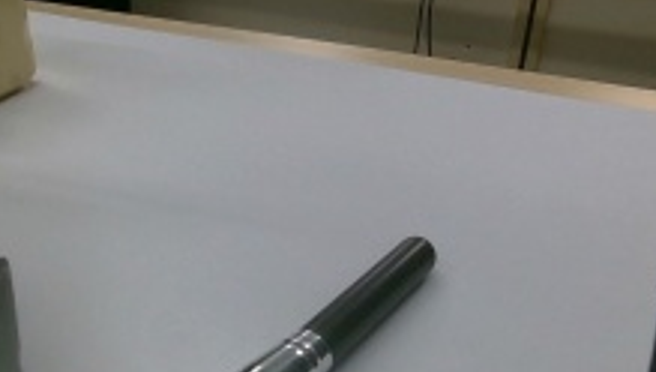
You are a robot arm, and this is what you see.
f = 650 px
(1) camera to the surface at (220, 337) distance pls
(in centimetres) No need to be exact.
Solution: I'd say 23 cm.
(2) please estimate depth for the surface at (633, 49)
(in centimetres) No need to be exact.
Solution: Around 146 cm.
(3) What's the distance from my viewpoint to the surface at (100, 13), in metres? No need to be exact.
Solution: Roughly 0.69 m from the viewpoint.
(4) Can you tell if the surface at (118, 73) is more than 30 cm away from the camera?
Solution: yes
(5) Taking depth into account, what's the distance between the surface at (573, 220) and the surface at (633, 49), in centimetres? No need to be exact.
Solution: Looks like 130 cm.
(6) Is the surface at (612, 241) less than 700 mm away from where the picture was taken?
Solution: yes
